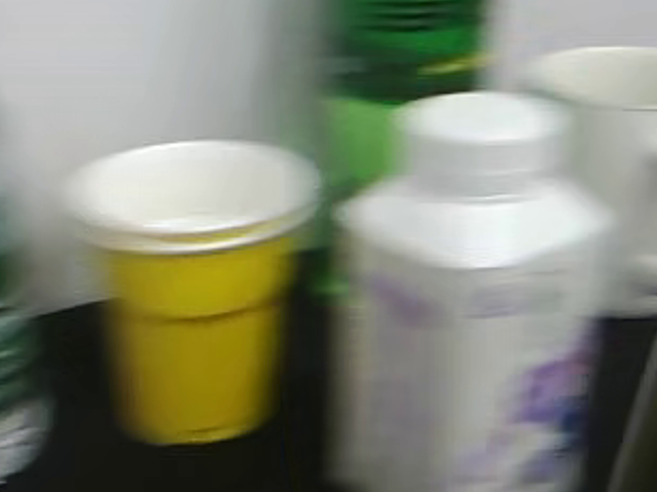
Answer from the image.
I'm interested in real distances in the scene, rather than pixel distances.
Determine the distance from the spot at pixel [452, 304] to the spot at pixel [133, 191]. 132 millimeters
Determine the distance from the spot at pixel [294, 424] to the spot at pixel [238, 135]. 139 millimeters
Determine the distance from the spot at pixel [206, 33] to the spot at pixel [69, 22]. 56 millimeters
Estimate how far from the lens the spot at pixel [238, 135] is. 439 millimeters
